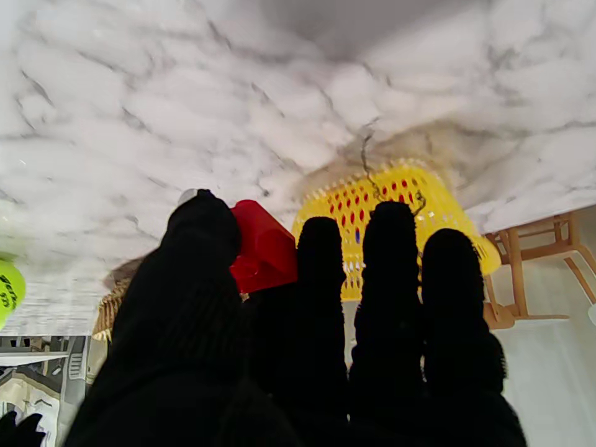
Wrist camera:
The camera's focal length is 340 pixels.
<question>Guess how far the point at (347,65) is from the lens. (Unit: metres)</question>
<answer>0.16 m</answer>
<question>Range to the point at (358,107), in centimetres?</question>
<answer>19 cm</answer>
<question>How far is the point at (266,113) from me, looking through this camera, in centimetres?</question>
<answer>19 cm</answer>
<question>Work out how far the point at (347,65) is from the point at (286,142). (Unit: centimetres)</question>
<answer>6 cm</answer>
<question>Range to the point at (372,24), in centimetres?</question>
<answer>14 cm</answer>
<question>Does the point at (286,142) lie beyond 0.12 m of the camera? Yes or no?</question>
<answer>yes</answer>
